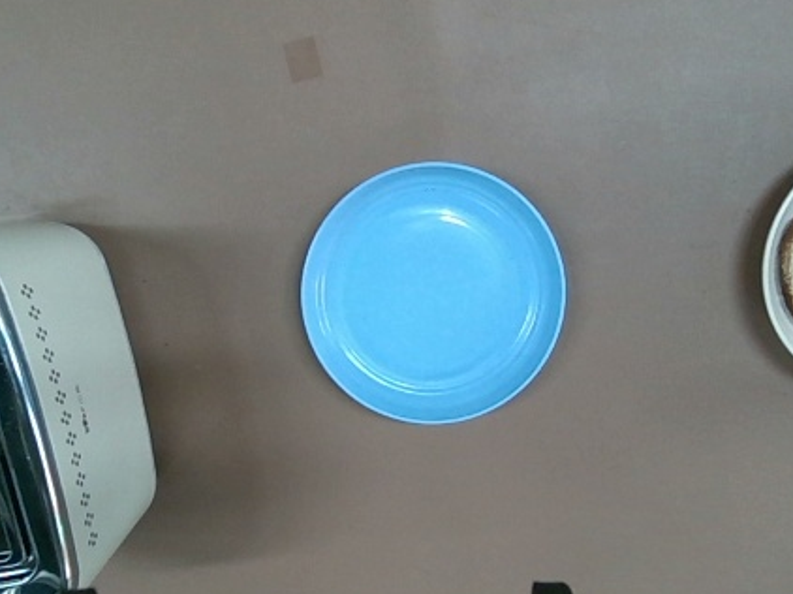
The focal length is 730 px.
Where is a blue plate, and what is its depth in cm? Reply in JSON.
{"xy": [433, 275], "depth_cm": 56.4}
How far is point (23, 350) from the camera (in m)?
0.41
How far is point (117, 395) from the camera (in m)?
0.52
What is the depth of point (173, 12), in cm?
54.1
